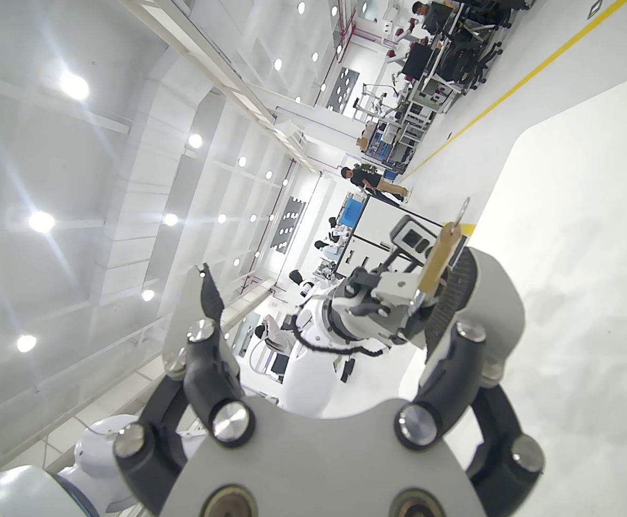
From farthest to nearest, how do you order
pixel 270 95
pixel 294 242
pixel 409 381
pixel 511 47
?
pixel 294 242 > pixel 270 95 > pixel 511 47 > pixel 409 381

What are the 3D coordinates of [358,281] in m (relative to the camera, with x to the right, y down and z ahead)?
(0.041, 0.017, 0.208)

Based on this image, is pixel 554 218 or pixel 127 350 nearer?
pixel 554 218

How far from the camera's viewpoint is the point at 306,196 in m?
6.414

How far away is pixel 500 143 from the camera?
2191mm

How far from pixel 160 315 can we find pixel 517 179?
5.607 metres

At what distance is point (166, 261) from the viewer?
14.657 ft

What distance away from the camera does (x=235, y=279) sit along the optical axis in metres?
6.718

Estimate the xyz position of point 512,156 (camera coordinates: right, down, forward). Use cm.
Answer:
(39.1, -20.0, 45.1)

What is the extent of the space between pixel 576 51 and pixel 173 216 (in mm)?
5058

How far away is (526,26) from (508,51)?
327 millimetres

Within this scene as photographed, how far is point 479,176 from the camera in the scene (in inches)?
93.06

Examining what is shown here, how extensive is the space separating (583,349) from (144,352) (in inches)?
235.44

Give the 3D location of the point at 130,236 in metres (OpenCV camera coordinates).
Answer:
(-2.634, -0.330, 3.626)

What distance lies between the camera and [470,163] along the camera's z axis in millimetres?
2688

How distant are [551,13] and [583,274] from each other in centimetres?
350.6

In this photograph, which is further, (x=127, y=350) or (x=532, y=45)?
(x=127, y=350)

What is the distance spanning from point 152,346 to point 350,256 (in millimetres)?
4607

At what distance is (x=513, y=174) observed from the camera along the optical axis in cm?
42.9

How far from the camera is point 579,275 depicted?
0.239m

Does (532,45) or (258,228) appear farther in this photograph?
(258,228)

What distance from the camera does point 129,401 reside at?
13.526ft

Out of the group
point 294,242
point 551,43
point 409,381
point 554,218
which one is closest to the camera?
point 554,218
